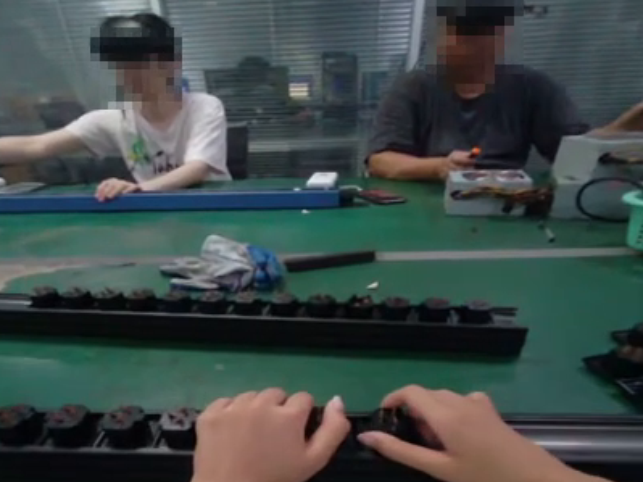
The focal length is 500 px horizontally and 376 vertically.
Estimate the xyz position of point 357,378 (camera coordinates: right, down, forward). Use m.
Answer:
(0.039, 0.181, 0.491)

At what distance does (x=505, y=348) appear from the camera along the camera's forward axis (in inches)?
21.06

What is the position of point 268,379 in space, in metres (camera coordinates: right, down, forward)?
(-0.053, 0.184, 0.491)

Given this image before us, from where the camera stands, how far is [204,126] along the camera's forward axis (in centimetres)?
171.8

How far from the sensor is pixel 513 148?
1.749 meters

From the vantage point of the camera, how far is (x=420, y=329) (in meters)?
0.548

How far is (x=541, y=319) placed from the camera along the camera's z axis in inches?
24.92

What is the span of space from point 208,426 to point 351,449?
10.3cm

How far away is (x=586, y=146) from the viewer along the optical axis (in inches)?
45.95

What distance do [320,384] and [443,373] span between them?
0.428 feet

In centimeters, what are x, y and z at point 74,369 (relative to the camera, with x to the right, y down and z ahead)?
(-27.0, 17.8, 50.9)

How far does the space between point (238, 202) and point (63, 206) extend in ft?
1.445

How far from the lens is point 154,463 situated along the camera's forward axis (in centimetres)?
31.2

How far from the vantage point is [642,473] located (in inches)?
13.01

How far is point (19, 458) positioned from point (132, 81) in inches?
60.60

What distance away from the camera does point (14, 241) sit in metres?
1.381
